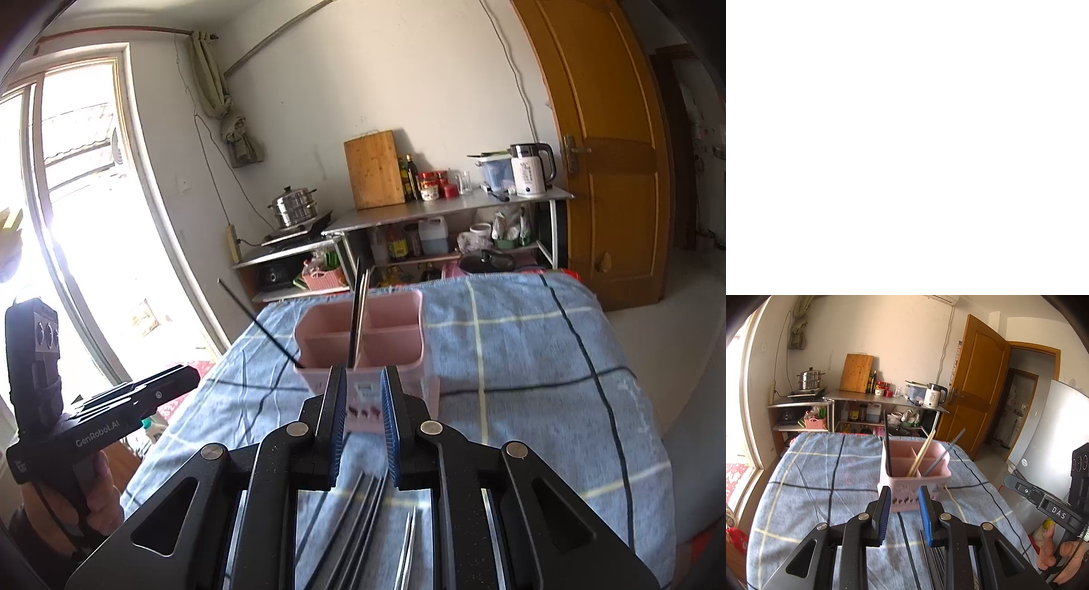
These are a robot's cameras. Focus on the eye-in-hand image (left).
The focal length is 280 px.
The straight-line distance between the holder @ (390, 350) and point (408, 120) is 5 feet.
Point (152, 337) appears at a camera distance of 10 feet.
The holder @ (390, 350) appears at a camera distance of 1 foot.
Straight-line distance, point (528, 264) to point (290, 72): 6 feet.
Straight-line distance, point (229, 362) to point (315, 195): 5 feet.
